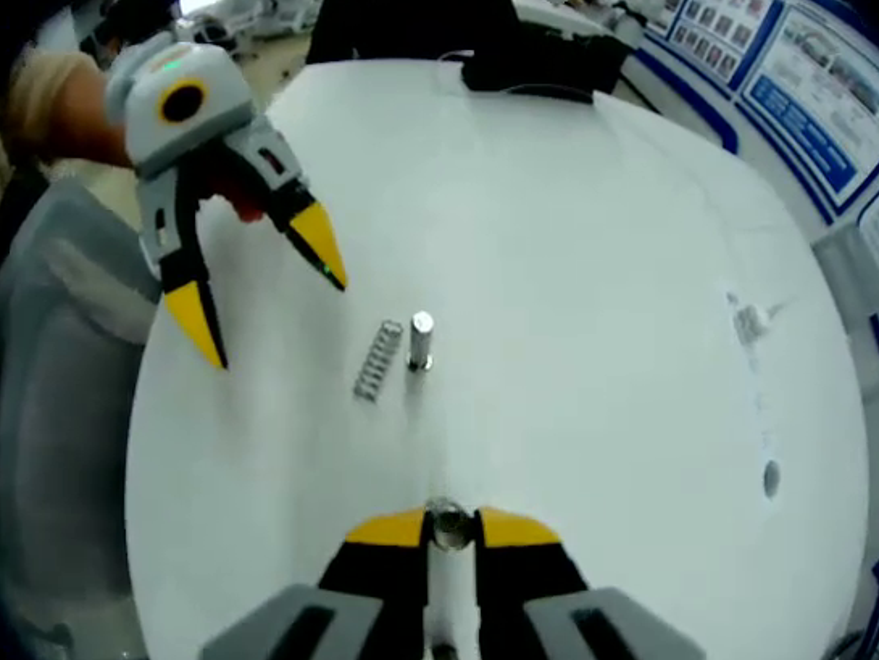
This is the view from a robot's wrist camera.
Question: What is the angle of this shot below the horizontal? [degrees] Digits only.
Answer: 64

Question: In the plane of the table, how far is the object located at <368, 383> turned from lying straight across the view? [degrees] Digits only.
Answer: 70

